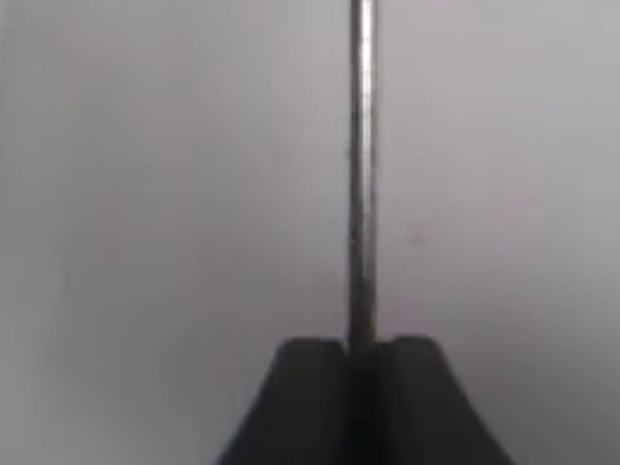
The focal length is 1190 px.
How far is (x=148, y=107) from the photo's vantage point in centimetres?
15.1

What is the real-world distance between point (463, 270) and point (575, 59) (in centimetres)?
2.6

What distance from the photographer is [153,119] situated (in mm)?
151

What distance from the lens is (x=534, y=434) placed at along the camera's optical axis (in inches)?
4.98

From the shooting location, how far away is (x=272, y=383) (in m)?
0.107

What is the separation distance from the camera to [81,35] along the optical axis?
0.513 ft

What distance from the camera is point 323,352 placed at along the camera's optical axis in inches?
4.50

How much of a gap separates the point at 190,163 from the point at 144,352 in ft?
0.084

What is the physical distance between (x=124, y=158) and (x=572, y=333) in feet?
0.206

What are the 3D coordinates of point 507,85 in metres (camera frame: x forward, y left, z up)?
(0.123, -0.021, 0.015)

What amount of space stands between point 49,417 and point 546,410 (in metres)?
0.073

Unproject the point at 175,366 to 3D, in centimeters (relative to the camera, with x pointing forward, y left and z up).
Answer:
(15.3, 1.7, -1.7)

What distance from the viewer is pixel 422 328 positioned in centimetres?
13.2

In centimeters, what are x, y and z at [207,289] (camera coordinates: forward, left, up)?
(14.9, 1.3, -0.7)

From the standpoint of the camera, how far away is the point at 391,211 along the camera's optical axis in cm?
13.2

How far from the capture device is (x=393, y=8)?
12.9 cm
